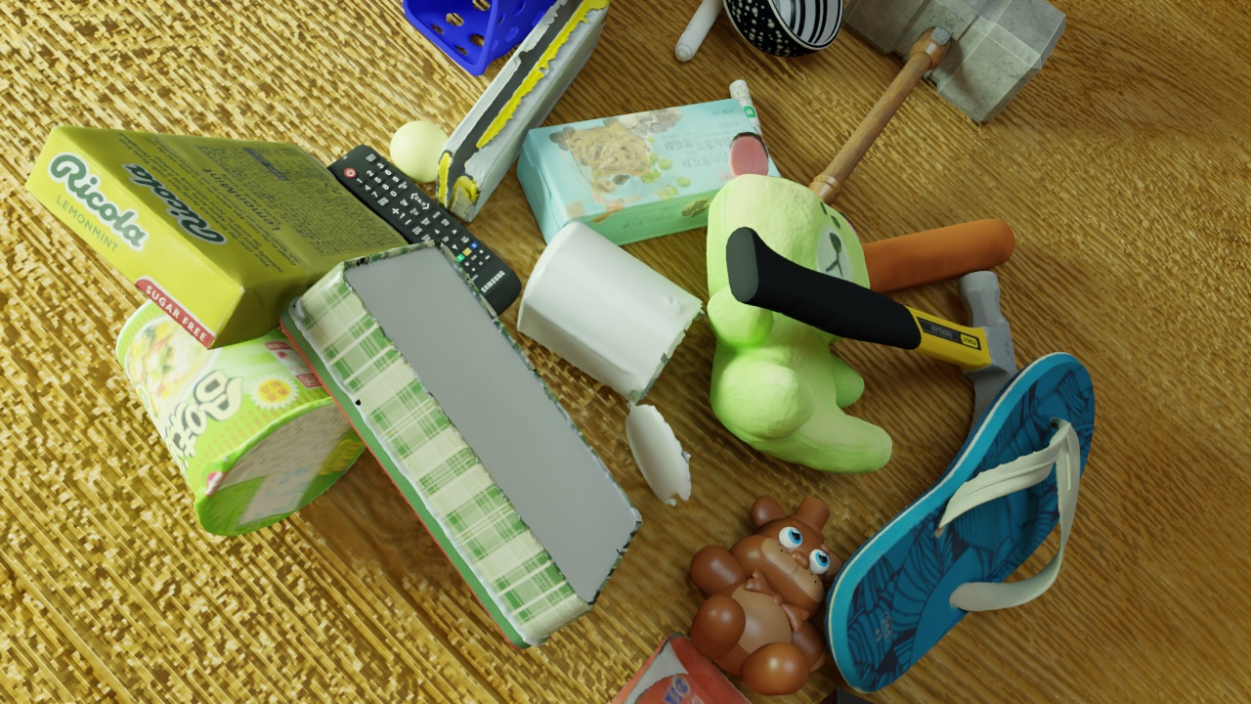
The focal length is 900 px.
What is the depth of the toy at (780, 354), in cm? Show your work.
Opposite edges: (767, 175), (808, 467)
Real size: about 18.9 cm
Size in pixels = sqrt((808 - 767)^2 + (467 - 175)^2) = 295 px
Depth = focal length * real size / size in pixels = 900 * 18.9 / 295 = 57.7 cm
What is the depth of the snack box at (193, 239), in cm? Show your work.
Opposite edges: (53, 129), (276, 324)
Real size: about 16.0 cm
Size in pixels = sqrt((276 - 53)^2 + (324 - 129)^2) = 296 px
Depth = focal length * real size / size in pixels = 900 * 16.0 / 296 = 48.6 cm
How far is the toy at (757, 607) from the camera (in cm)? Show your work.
Opposite edges: (764, 495), (764, 694)
Real size: about 11.5 cm
Size in pixels = 694 - 495 = 199 px
Depth = focal length * real size / size in pixels = 900 * 11.5 / 199 = 52.0 cm
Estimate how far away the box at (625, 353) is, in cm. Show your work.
Opposite edges: (525, 283), (691, 485)
Real size: about 15.8 cm
Size in pixels = sqrt((691 - 525)^2 + (485 - 283)^2) = 261 px
Depth = focal length * real size / size in pixels = 900 * 15.8 / 261 = 54.5 cm
